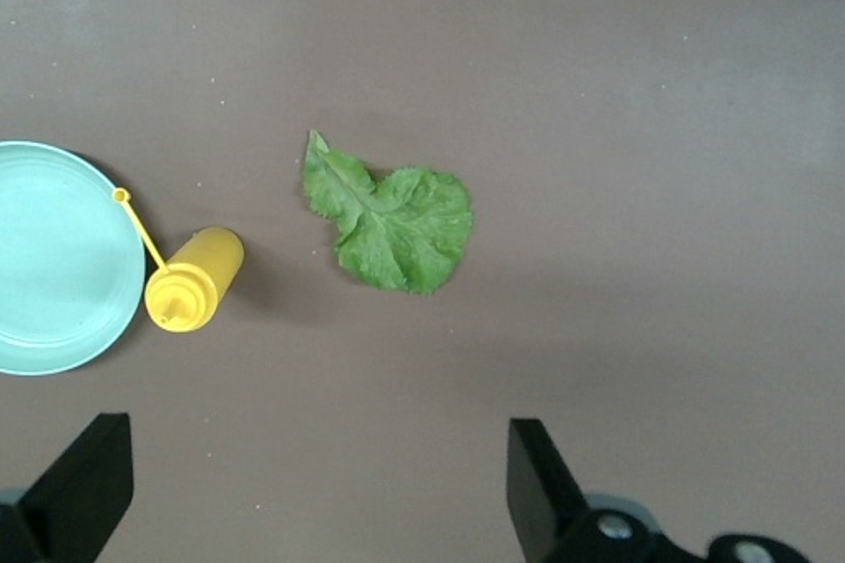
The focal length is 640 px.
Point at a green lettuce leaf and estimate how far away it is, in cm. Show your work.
Location: (405, 225)
Edge pixels: (309, 198), (463, 246)
Apparent size = √((463 - 309)² + (246 - 198)²) = 161 px
Physical size ≈ 14.1 cm
Distance from the camera = focal length × physical size / apparent size = 640 × 14.1 / 161 = 56.0 cm
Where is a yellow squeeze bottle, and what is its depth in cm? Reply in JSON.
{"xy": [188, 286], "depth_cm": 41.0}
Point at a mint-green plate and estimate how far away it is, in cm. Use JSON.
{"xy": [22, 258], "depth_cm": 54.9}
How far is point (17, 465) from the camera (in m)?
0.579
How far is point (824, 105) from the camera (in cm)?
57.2
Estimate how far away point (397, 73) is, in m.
0.551
